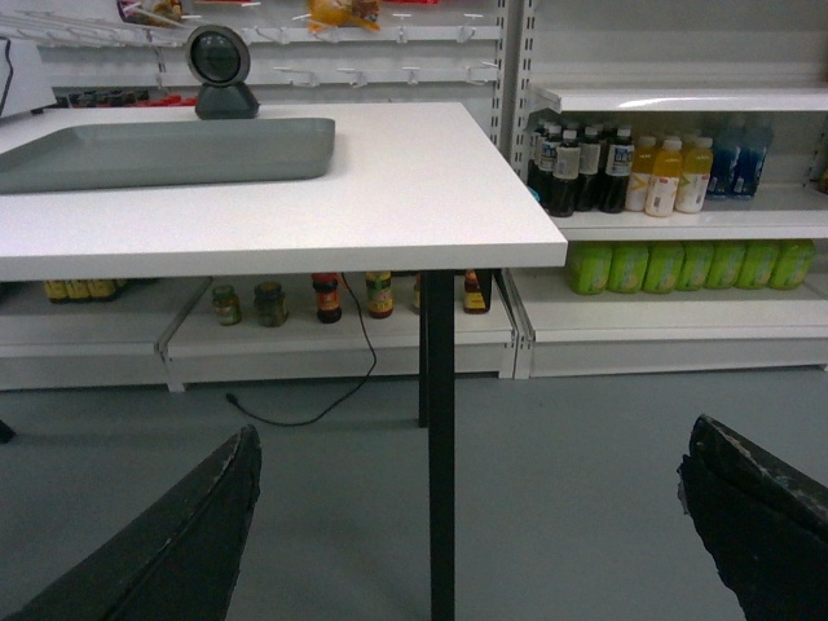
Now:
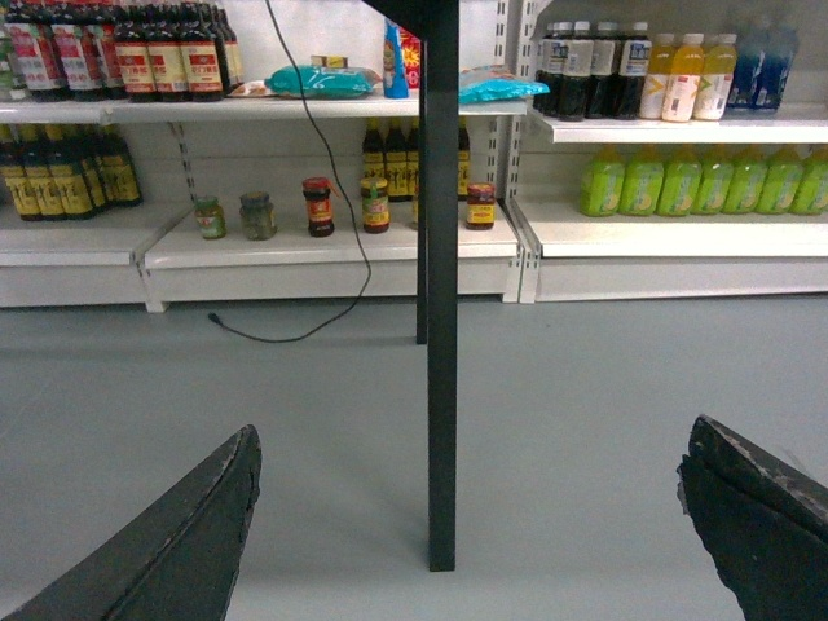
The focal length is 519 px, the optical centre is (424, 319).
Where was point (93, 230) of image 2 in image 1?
[118, 315]
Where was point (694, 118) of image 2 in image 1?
[675, 210]
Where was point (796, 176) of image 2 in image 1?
[772, 256]
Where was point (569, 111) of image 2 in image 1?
[559, 208]
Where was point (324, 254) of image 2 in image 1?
[332, 342]
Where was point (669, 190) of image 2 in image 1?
[654, 271]
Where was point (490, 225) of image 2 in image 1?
[487, 310]
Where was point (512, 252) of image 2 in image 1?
[507, 338]
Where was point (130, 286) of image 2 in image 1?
[153, 370]
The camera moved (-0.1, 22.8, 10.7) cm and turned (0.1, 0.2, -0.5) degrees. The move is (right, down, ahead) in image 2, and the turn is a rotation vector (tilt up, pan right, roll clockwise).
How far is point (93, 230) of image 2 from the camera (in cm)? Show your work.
In image 1: (118, 315)
Lens distortion: small
With the camera's turn undone = (118, 315) rotated by (-0.1, -0.2, 0.5) degrees = (116, 313)
Parallax in y = 313 − 230 = 83 px
Pixels from centre = 313 − 319 = -6 px
Depth = (focal length × move down − pixels from centre × move ahead) / parallax = (519 × 22.8 − (-6) × 10.7) / 83 = (11833.2 − (-64.2)) / 83 = 11897.4 / 83 = 143.3 cm
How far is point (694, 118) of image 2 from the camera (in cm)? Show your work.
In image 1: (675, 210)
Lens distortion: small
With the camera's turn undone = (675, 210) rotated by (-0.1, -0.2, 0.5) degrees = (674, 213)
Parallax in y = 213 − 118 = 95 px
Pixels from centre = 213 − 319 = -106 px
Depth = (focal length × move down − pixels from centre × move ahead) / parallax = (519 × 22.8 − (-106) × 10.7) / 95 = (11833.2 − (-1134.2)) / 95 = 12967.4 / 95 = 136.5 cm
